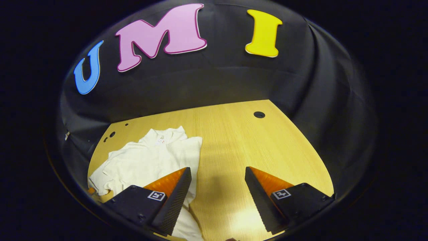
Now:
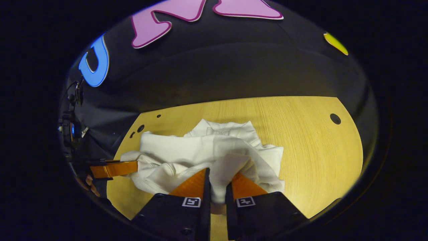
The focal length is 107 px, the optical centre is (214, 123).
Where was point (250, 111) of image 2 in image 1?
[189, 119]
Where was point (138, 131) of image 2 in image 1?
[110, 136]
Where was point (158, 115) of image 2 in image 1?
[126, 124]
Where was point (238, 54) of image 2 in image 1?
[177, 80]
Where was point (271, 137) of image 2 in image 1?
[200, 135]
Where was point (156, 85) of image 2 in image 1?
[127, 100]
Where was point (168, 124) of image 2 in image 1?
[133, 131]
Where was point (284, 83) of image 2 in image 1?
[213, 96]
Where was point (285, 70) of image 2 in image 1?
[211, 87]
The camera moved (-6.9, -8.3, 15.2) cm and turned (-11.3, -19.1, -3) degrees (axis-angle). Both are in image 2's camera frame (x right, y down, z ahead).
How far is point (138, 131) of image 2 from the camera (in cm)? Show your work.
Match in image 1: (110, 136)
Lens distortion: too large to triangulate
Depth ~ 43.7 cm
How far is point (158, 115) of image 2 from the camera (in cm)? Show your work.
Match in image 1: (126, 124)
Lens distortion: too large to triangulate
Depth ~ 46.8 cm
